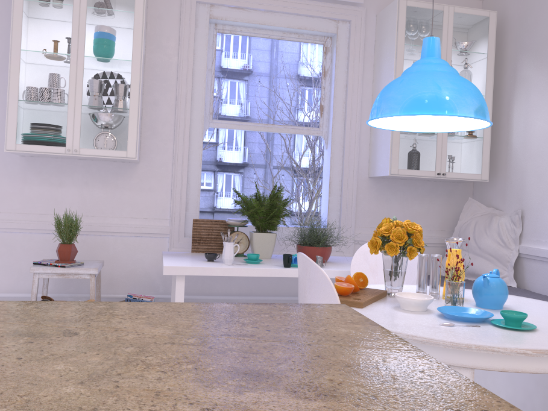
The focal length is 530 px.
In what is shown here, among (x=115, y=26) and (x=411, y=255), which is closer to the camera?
(x=411, y=255)

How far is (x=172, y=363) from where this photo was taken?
61cm

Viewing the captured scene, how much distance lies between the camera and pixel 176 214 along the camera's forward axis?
157 inches

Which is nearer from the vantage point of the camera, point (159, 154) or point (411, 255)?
point (411, 255)

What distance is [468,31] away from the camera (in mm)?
4034

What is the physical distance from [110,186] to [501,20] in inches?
130

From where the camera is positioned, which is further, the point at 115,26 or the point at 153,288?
the point at 153,288

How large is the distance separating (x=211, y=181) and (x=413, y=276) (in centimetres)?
482

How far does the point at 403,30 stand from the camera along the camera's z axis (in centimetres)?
392

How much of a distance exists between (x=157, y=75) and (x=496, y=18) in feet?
8.58

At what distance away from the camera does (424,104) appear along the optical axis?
2.26 m

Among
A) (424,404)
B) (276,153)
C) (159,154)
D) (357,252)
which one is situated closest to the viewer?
(424,404)

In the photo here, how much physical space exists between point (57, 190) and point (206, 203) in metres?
3.62

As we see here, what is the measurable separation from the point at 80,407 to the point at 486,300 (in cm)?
198

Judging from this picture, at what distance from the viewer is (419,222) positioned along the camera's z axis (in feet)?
14.5

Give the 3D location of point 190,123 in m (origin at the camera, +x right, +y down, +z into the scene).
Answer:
(-0.63, -0.62, 4.03)

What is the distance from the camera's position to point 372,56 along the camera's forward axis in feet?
14.1

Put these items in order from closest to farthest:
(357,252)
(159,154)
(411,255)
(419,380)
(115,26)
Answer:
(419,380) → (411,255) → (357,252) → (115,26) → (159,154)

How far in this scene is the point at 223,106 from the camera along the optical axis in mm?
4195

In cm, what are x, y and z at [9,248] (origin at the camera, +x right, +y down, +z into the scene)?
(-186, 30, 375)

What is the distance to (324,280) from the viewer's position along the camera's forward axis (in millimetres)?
1755

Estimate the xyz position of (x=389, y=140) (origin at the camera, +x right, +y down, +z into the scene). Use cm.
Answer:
(85, -48, 395)

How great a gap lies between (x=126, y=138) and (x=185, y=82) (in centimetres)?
73
